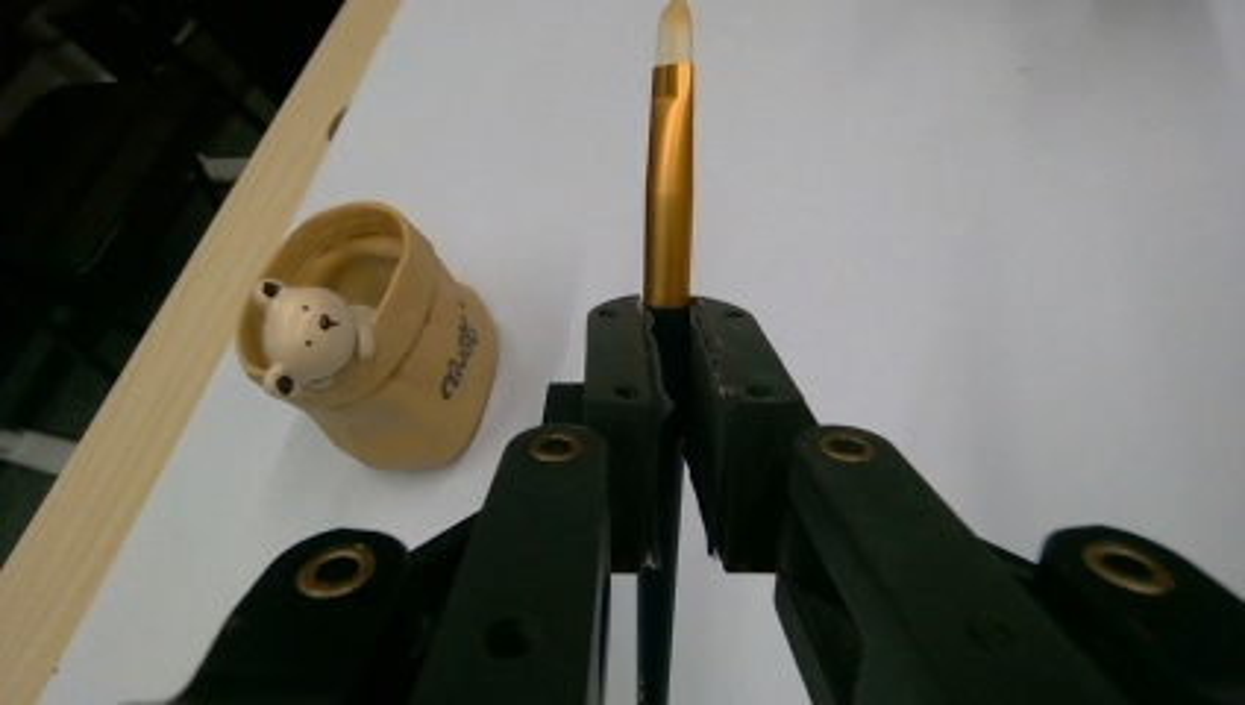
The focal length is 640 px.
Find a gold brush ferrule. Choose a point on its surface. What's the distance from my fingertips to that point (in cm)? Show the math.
Where the fingertips would meet: pixel (680, 389), depth ≈ 11.2 cm
Gold brush ferrule: pixel (668, 195), depth ≈ 9.7 cm
Forward = object depth − fingertip depth = 9.7 − 11.2 = -1.5 cm
Right of the fingertips ≈ -0.3 cm
Down from the fingertips ≈ -3.0 cm
Distance = √(forward² + right² + down²) = √((-1.5)² + (-0.3)² + (-3.0)²) = 3.4 cm
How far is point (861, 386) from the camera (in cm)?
23.1
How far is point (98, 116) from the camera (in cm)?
100.9
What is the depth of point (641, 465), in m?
0.078
